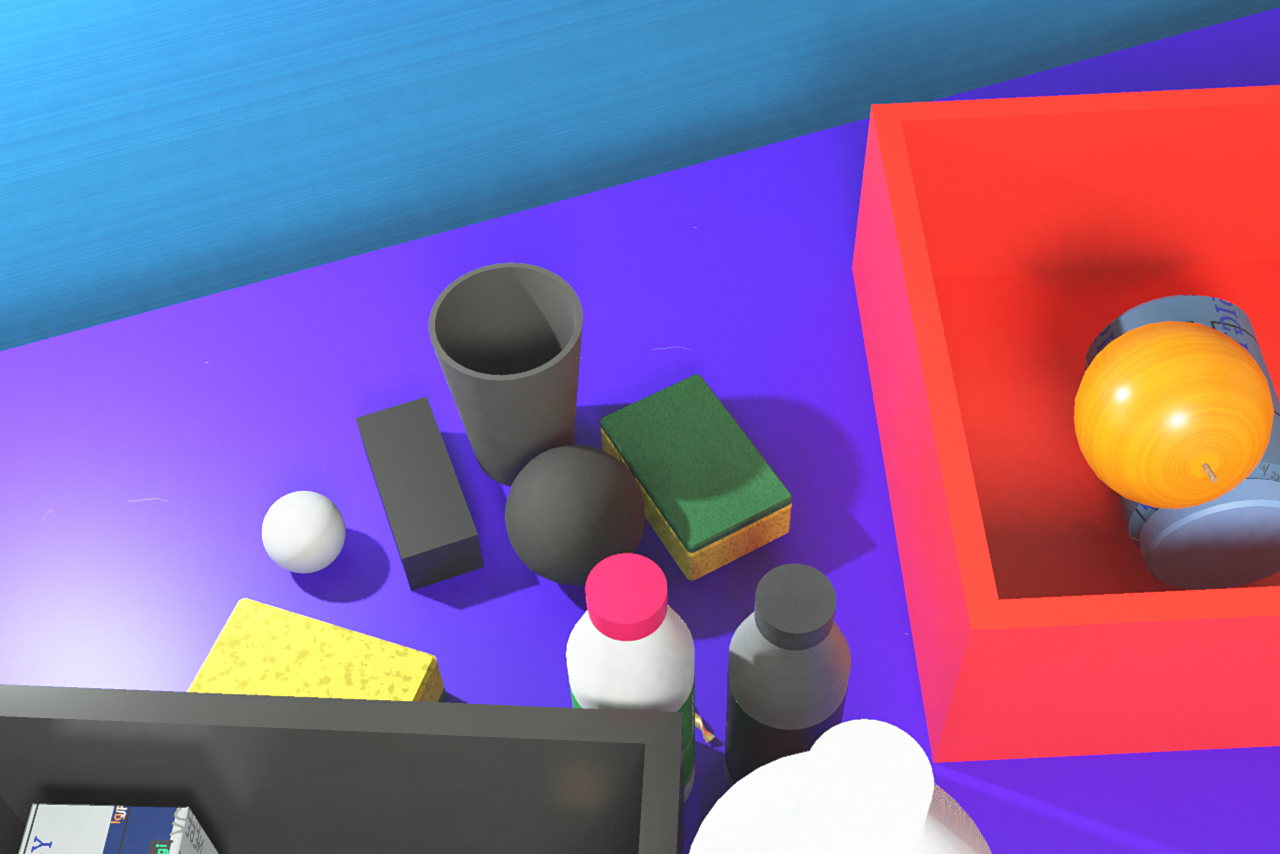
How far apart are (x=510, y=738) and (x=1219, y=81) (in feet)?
2.119

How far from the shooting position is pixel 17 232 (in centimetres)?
97.5

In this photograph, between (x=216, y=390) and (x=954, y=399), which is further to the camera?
(x=216, y=390)

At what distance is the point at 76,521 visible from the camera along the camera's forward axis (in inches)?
31.21

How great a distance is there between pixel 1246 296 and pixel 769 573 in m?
0.410

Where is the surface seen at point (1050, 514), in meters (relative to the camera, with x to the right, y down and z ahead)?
(0.203, 0.043, 0.776)

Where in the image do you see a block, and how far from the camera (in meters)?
(420, 493), 0.761 meters

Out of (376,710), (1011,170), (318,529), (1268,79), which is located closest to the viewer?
(376,710)

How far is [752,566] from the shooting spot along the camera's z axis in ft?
2.513

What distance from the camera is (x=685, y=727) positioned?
636 mm

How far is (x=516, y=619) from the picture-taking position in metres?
0.752

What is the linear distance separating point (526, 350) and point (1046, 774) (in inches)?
12.62

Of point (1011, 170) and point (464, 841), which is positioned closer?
point (464, 841)

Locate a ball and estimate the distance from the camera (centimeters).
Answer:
(573, 512), 71.3 centimeters

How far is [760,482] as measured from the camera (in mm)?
757

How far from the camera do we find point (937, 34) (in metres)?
1.115

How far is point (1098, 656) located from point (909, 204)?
23.6 centimetres

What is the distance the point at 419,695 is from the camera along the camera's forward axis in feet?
2.269

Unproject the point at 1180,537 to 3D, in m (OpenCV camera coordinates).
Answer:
(0.242, 0.050, 0.703)
